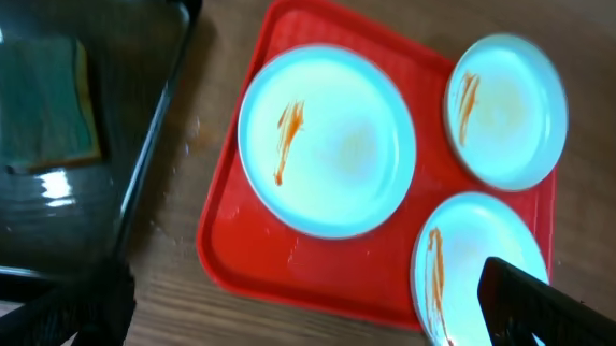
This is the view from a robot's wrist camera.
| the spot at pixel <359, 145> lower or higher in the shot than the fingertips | higher |
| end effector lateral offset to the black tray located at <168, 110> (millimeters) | left: 120 |
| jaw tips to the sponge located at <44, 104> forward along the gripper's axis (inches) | 6 |
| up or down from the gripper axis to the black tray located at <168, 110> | down |
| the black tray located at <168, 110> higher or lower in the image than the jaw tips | higher |
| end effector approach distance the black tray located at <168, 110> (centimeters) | 22 |
